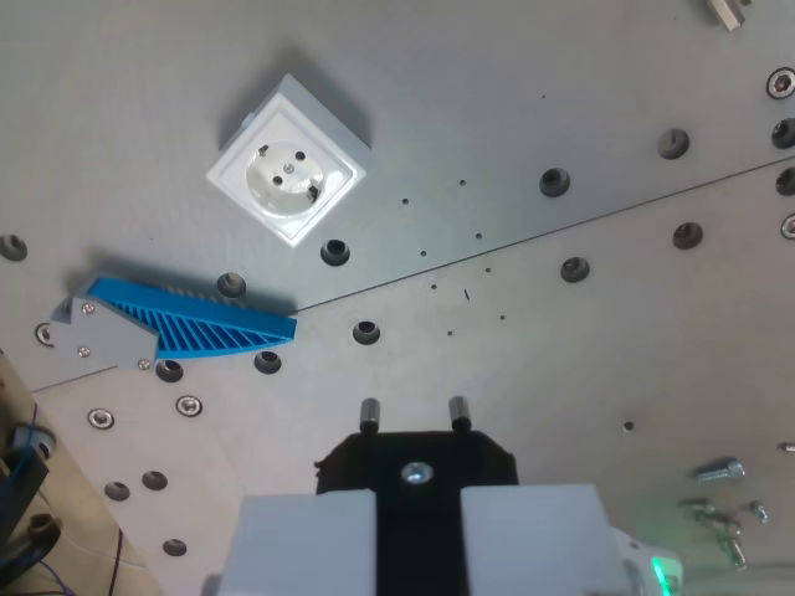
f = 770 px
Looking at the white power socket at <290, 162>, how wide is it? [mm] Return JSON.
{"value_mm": 60}
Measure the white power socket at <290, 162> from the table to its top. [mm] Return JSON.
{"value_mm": 51}
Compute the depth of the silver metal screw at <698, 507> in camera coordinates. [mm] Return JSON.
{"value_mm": 576}
